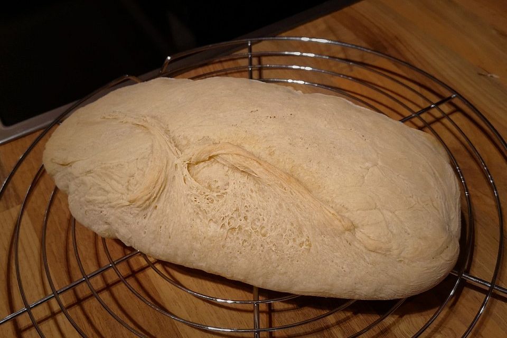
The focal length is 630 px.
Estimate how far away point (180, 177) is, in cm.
39.3
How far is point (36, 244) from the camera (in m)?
0.46
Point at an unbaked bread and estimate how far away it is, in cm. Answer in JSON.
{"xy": [262, 185], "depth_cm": 38.5}
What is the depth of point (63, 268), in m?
0.45
